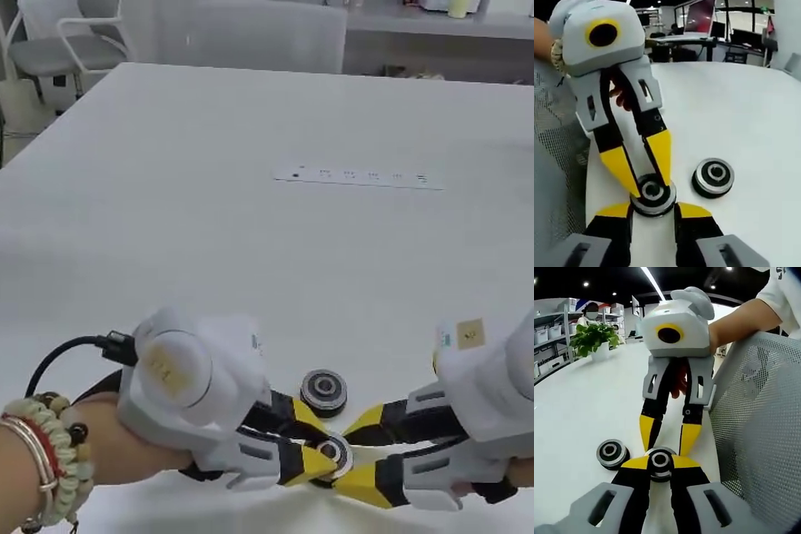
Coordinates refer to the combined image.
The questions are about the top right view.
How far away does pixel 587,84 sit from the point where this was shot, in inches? 4.4 in
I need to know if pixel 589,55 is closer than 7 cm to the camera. no
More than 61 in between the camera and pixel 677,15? yes
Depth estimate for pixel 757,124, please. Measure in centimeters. 23.1 cm
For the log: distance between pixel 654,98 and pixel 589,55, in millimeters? 70 mm
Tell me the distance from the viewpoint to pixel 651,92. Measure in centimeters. 12.8 cm
